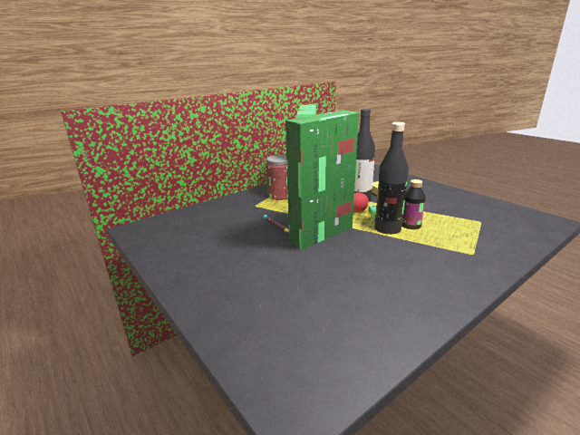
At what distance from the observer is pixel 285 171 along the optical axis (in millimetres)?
1218

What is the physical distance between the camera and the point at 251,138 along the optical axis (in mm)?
1478

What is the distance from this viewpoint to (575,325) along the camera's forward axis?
1.559 m

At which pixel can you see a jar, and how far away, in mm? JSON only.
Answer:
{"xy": [276, 177], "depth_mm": 1220}

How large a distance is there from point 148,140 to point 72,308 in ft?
3.431

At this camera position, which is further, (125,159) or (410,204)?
(125,159)

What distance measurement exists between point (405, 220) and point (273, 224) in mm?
386

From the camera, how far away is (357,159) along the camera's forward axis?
3.821ft

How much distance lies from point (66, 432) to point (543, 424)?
154.9 cm

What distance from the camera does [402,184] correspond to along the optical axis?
95.6 centimetres

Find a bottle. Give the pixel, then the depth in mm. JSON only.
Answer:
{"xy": [414, 206], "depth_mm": 1006}

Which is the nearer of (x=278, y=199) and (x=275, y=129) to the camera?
(x=278, y=199)

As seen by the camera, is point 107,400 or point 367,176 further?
point 107,400

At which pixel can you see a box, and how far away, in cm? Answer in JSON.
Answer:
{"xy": [321, 175], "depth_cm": 90.6}

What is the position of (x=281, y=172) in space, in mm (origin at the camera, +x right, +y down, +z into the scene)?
(-29, -151, 1214)

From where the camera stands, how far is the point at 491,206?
1172 mm

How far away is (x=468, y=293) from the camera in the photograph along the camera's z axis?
30.35 inches

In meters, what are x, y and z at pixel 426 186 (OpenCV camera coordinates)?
(0.510, -0.117, 1.349)

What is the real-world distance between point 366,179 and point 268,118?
54.4 centimetres

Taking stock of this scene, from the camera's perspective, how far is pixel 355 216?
1130mm
